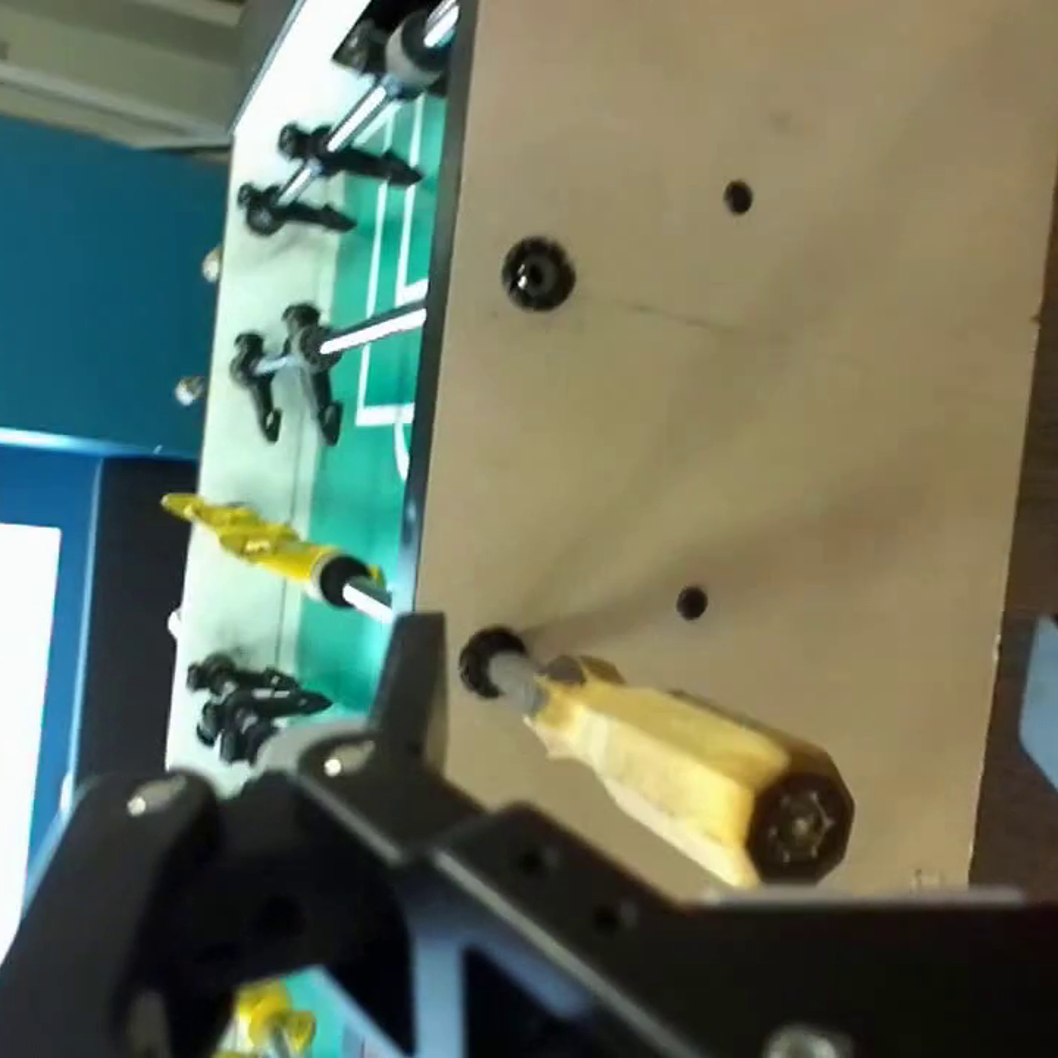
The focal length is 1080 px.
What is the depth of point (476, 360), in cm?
39.7
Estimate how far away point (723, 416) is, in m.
0.45
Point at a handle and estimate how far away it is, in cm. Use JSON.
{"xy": [684, 764], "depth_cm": 25.4}
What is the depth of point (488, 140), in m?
0.40
